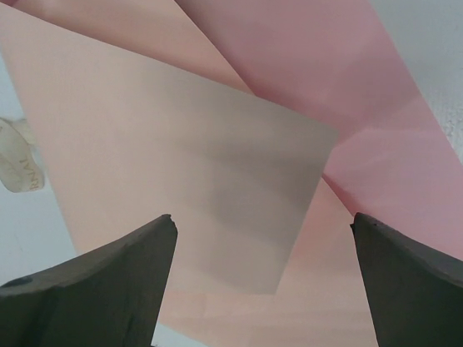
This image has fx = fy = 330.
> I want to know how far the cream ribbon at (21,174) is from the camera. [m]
~0.330 metres
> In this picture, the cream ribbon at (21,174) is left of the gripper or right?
Left
